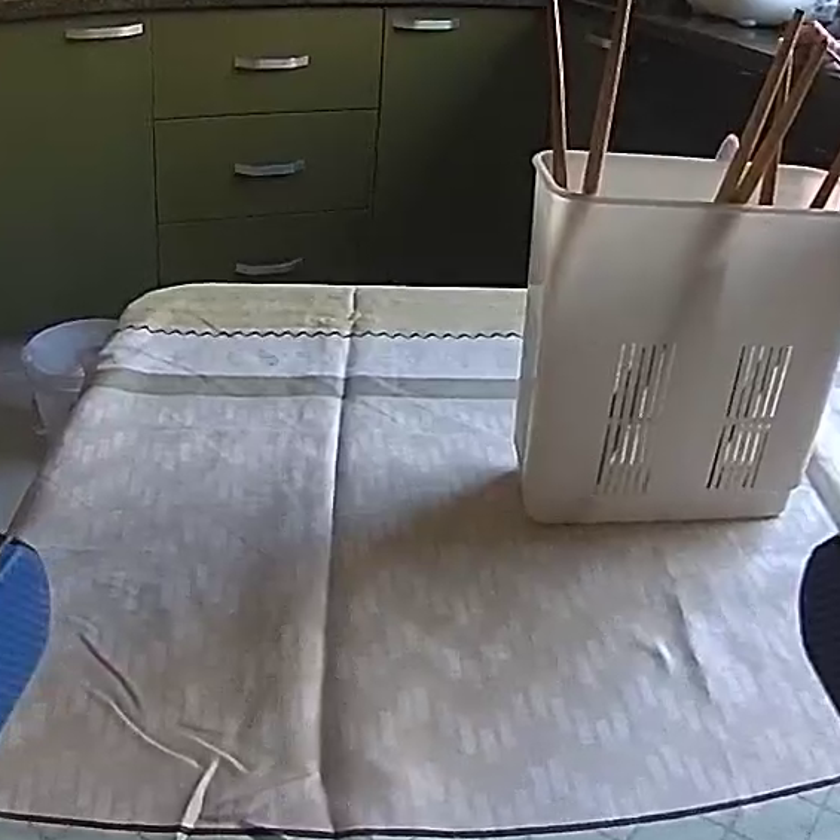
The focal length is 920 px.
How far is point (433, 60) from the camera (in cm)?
188.6
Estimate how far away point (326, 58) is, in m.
1.811
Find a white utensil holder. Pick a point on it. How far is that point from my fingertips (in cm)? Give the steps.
Where the fingertips would meet: pixel (420, 531), depth ≈ 13.1 cm
White utensil holder: pixel (681, 342), depth ≈ 36.4 cm
Ahead = object depth − fingertip depth = 36.4 − 13.1 = 23.3 cm
Right of the fingertips ≈ 10.6 cm
Down from the fingertips ≈ -1.5 cm
Distance = √(ahead² + right² + down²) = √(23.3² + 10.6² + (-1.5)²) = 25.6 cm
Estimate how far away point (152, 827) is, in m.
0.247
